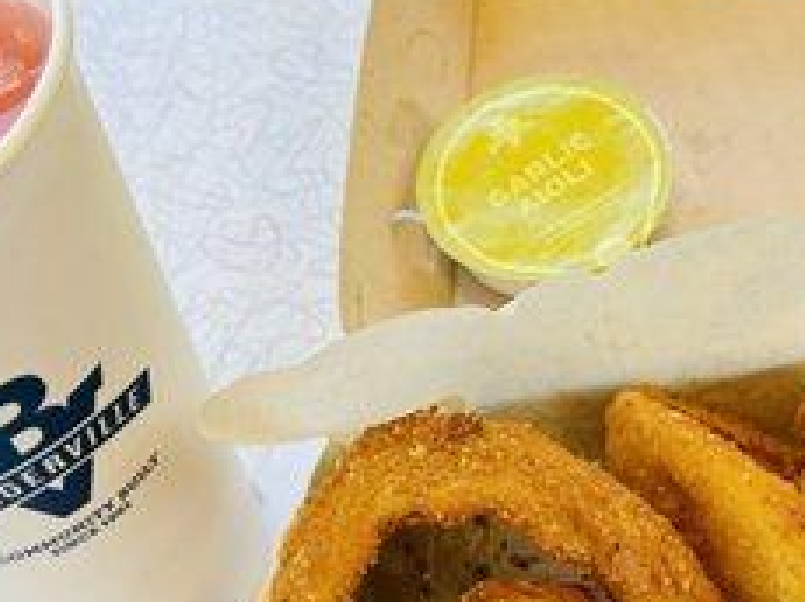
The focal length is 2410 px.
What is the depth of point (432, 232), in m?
0.53
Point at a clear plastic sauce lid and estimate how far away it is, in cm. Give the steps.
Location: (544, 180)
Edge pixels: (418, 208), (666, 152)
Size in the image = sqrt((666 - 418)^2 + (208 - 152)^2) = 254 px
Actual size ≈ 5.7 cm
Distance = focal length * actual size / size in the image = 2410 * 5.7 / 254 = 54.1 cm
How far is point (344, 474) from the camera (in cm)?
45.1
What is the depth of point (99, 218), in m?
0.40
